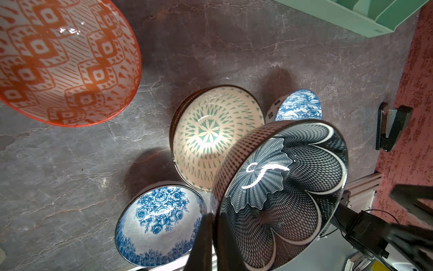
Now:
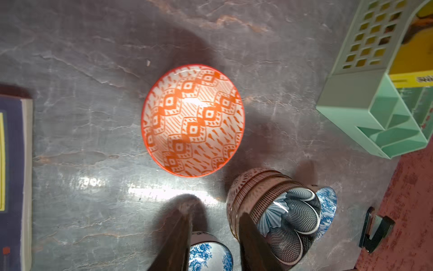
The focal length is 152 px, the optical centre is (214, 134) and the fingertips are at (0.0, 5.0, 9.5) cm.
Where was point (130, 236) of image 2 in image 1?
[94, 206]
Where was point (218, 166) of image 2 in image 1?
[126, 102]
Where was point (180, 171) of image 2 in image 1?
[77, 121]
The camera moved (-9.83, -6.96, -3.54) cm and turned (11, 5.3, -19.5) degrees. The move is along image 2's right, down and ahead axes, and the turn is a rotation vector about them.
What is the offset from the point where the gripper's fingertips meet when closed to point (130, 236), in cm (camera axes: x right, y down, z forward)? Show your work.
Same point in image 1: (94, 206)
Lens distortion: small
Corrected for the turn = (94, 206) rotated by (-11, -5.3, 19.5) degrees = (29, 196)
Parallax in x = 29 - 130 = -101 px
Pixels from centre = 29 - 214 = -185 px
Depth = (focal length × move right - pixels from centre × move ahead) / parallax = (152 × (-9.83) - (-185) × (-3.54)) / (-101) = (-1494.16 - 654.9) / (-101) = -2149.06 / (-101) = 21.3 cm
Right of the camera ≈ -11.8 cm
Down from the camera ≈ 13.5 cm
Offset = (right, down, depth) - fingertips = (-11.8, 13.5, 21.3) - (0.0, 5.0, 9.5) = (-11.8, 8.5, 11.8) cm
Would closing now pinch that exact spot? no
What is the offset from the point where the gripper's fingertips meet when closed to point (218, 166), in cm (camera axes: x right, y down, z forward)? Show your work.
Same point in image 1: (126, 102)
Lens distortion: small
Corrected for the turn = (126, 102) rotated by (-11, -5.3, 19.5) degrees = (122, 100)
Parallax in x = 122 - 218 = -96 px
Pixels from centre = 122 - 214 = -92 px
Depth = (focal length × move right - pixels from centre × move ahead) / parallax = (152 × (-9.83) - (-92) × (-3.54)) / (-96) = (-1494.16 - 325.68) / (-96) = -1819.84 / (-96) = 19.0 cm
Right of the camera ≈ 0.5 cm
Down from the camera ≈ 3.7 cm
Offset = (right, down, depth) - fingertips = (0.5, 3.7, 19.0) - (0.0, 5.0, 9.5) = (0.5, -1.3, 9.5) cm
Would closing now pinch that exact spot? no
